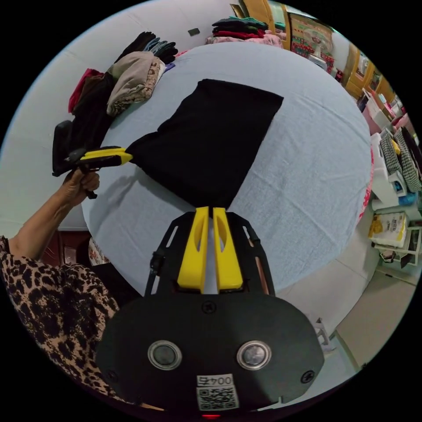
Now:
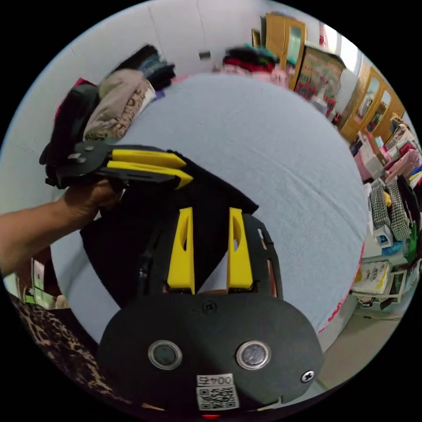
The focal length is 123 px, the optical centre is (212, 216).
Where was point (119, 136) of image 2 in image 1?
[147, 97]
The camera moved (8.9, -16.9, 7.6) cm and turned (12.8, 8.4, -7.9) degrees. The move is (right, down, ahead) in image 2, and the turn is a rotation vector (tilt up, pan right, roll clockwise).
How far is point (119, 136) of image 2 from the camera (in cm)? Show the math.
In image 1: (147, 97)
Lens distortion: too large to triangulate
Estimated depth ≈ 34.2 cm
